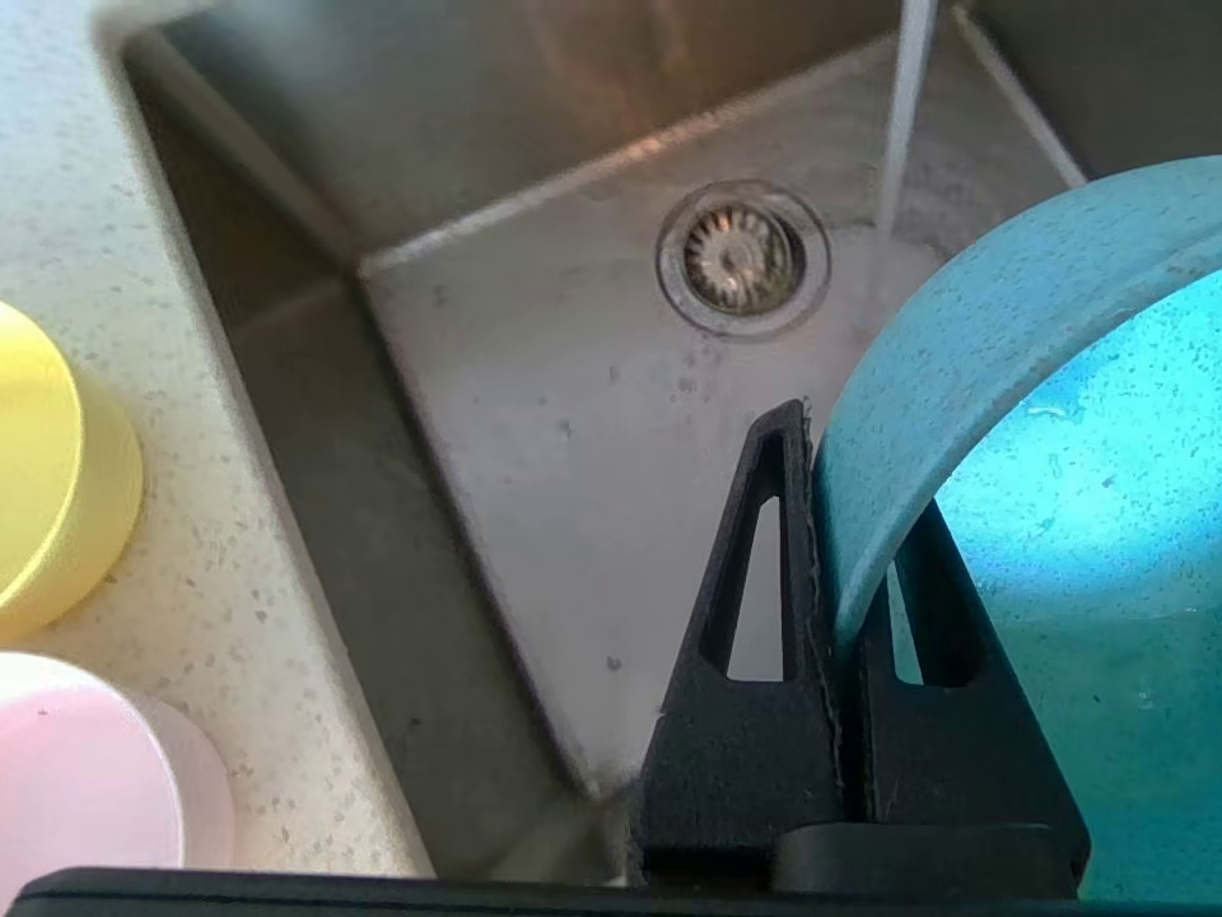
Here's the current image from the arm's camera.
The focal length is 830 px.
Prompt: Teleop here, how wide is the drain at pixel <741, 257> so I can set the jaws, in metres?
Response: 0.122 m.

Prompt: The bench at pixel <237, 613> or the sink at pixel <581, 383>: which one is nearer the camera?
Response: The bench.

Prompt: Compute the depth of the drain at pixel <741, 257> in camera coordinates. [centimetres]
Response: 58.5 cm.

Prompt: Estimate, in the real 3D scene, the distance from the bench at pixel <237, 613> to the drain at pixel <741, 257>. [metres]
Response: 0.403 m.

